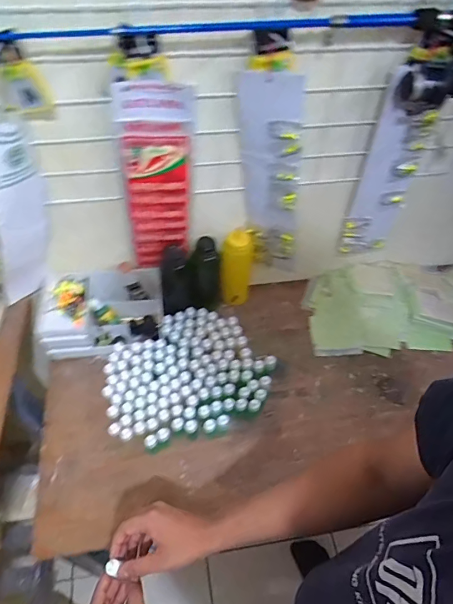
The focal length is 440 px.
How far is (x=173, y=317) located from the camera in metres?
0.893

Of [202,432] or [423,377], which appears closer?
[202,432]

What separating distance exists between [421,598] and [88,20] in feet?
2.242

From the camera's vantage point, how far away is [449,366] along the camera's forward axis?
2.940ft

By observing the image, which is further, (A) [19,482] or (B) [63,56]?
(A) [19,482]

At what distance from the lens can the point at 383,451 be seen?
1.535 ft

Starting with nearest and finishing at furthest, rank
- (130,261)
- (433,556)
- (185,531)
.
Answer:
1. (433,556)
2. (185,531)
3. (130,261)

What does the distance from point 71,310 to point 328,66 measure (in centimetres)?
60.9

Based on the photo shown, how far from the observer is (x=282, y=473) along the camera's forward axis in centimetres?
77.6

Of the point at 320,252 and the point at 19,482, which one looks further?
the point at 19,482

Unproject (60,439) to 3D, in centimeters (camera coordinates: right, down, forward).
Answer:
(-29.8, 24.8, 78.5)

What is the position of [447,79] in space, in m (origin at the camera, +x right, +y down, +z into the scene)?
(0.304, -0.307, 0.602)

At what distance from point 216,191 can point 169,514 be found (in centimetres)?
51.9

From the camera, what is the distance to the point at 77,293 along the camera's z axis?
0.866m

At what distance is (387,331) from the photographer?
92.4cm

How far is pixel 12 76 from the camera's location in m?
0.555

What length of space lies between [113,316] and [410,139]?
64.5 centimetres

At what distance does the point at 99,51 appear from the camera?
552 mm

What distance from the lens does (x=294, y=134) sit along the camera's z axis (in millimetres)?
656

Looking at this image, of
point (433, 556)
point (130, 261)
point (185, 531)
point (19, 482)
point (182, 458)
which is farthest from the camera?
point (19, 482)

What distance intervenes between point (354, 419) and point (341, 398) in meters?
0.045

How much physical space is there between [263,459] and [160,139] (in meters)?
0.570

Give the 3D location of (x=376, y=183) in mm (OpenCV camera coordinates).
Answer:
(275, -217, 801)
